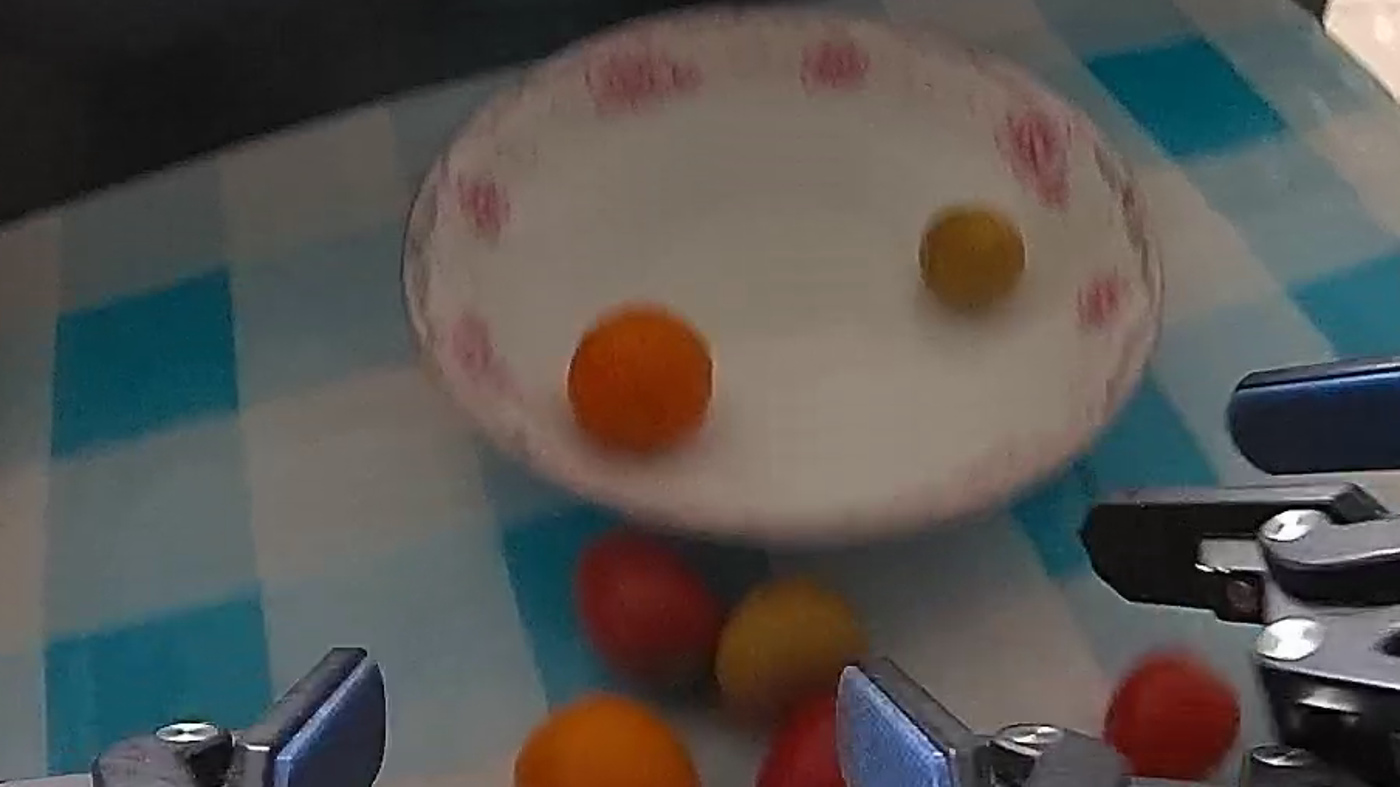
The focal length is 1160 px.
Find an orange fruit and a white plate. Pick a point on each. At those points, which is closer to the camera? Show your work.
Orange fruit: at (641, 375), depth ≈ 24.7 cm
White plate: at (754, 172), depth ≈ 31.4 cm
Comparison: 24.7 < 31.4
Closer to the camera: orange fruit
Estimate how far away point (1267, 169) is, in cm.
31.5
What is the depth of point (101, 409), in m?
0.290
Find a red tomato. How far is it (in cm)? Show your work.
Position in the image: (651, 620)
Opposite edges: (589, 547), (700, 676)
Apparent size = sqrt((700 - 589)^2 + (676 - 547)^2) = 170 px
Physical size ≈ 3.4 cm
Distance = focal length * physical size / apparent size = 1160 * 3.4 / 170 = 23.2 cm
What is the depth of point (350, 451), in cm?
27.6
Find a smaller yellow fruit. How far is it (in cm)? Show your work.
Position in the image: (970, 250)
Opposite edges: (971, 206), (971, 312)
Apparent size = 312 - 206 = 106 px
Physical size ≈ 2.6 cm
Distance = focal length * physical size / apparent size = 1160 * 2.6 / 106 = 28.5 cm
